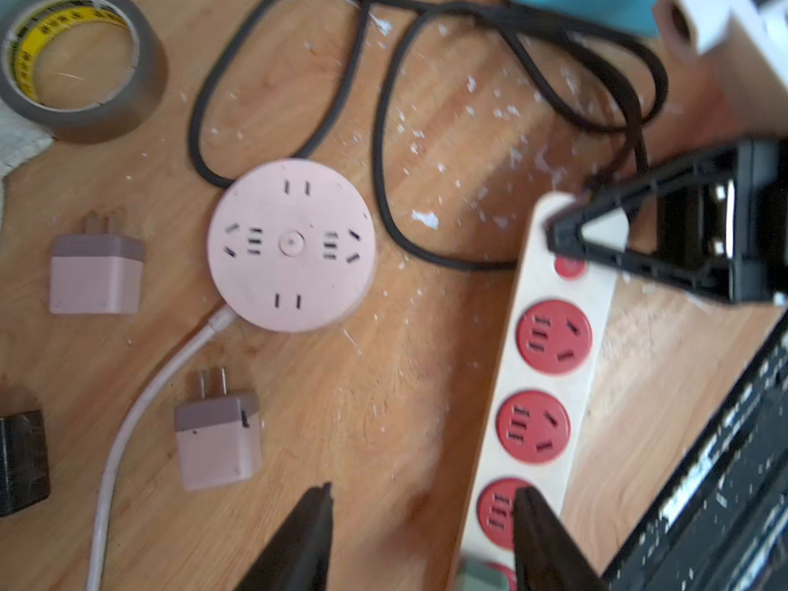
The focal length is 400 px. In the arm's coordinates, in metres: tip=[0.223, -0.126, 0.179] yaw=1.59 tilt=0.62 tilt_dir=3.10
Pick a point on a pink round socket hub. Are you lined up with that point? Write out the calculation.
Pink round socket hub: at (289, 243)
Spot straight below the gripper: (403, 405)
Error right in the picture ≈ -0.068 m
Error up in the picture ≈ 0.092 m
Picture right, in the arm's axes = (cos(yaw), sin(yaw)) = (cos(1.59), sin(1.59)) = (-0.019, 1.000)
Picture up, in the arm's axes = (-sin(yaw), cos(yaw)) = (-1.000, -0.019)
Move = error right × picture right + error up × picture up = -0.068 × (-0.019, 1.000) + 0.092 × (-1.000, -0.019) = (-0.091, -0.070) m
Goal = tip + move = (0.223, -0.126) + (-0.091, -0.070) = (0.132, -0.196) m
Length of the move = √((-0.091)² + (-0.070)²) = 0.115 m
Lined up (within 0.02 m)? 0.115 ≥ 0.02, so no
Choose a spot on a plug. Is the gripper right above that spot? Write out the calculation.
Plug: at (215, 423)
Spot straight below the gripper: (403, 405)
Error right in the picture ≈ -0.108 m
Error up in the picture ≈ -0.005 m
Picture right, in the arm's axes = (cos(yaw), sin(yaw)) = (cos(1.59), sin(1.59)) = (-0.019, 1.000)
Picture up, in the arm's axes = (-sin(yaw), cos(yaw)) = (-1.000, -0.019)
Move = error right × picture right + error up × picture up = -0.108 × (-0.019, 1.000) + (-0.005) × (-1.000, -0.019) = (0.007, -0.108) m
Goal = tip + move = (0.223, -0.126) + (0.007, -0.108) = (0.230, -0.234) m
Length of the move = √(0.007² + (-0.108)²) = 0.108 m
Lined up (within 0.02 m)? 0.108 ≥ 0.02, so no
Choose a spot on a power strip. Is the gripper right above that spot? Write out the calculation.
Power strip: at (565, 290)
Spot straight below the gripper: (403, 405)
Error right in the picture ≈ 0.081 m
Error up in the picture ≈ 0.062 m
Picture right, in the arm's axes = (cos(yaw), sin(yaw)) = (cos(1.59), sin(1.59)) = (-0.019, 1.000)
Picture up, in the arm's axes = (-sin(yaw), cos(yaw)) = (-1.000, -0.019)
Move = error right × picture right + error up × picture up = 0.081 × (-0.019, 1.000) + 0.062 × (-1.000, -0.019) = (-0.064, 0.080) m
Goal = tip + move = (0.223, -0.126) + (-0.064, 0.080) = (0.159, -0.046) m
Length of the move = √((-0.064)² + 0.080²) = 0.102 m
Lined up (within 0.02 m)? 0.102 ≥ 0.02, so no
